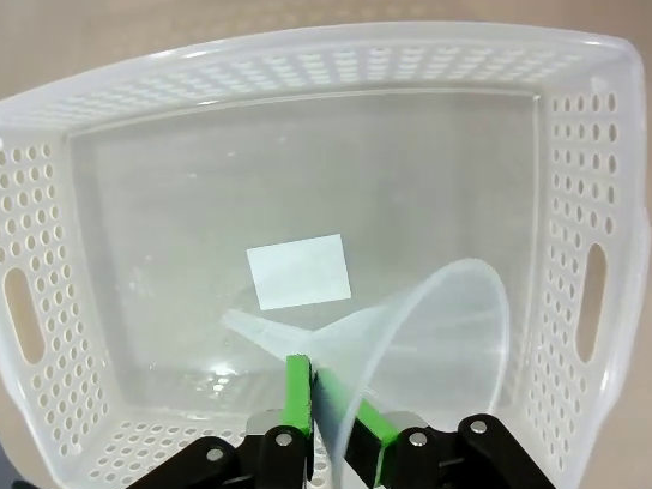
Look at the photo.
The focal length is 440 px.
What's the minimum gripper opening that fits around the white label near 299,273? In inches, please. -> 1.4 inches
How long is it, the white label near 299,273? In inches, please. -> 2.0 inches
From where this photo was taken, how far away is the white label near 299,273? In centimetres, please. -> 23.1 centimetres
